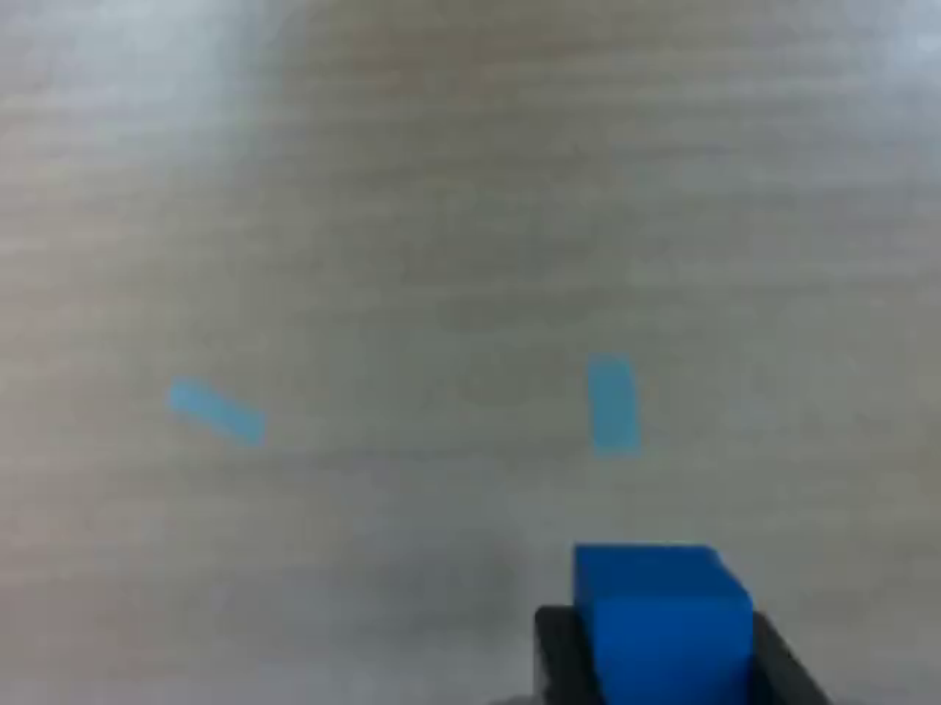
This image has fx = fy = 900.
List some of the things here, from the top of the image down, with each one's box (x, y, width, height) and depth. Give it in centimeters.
blue tape strip: [587, 357, 54, 97]; 20.9 cm
blue tape strip: [166, 379, 100, 67]; 21.0 cm

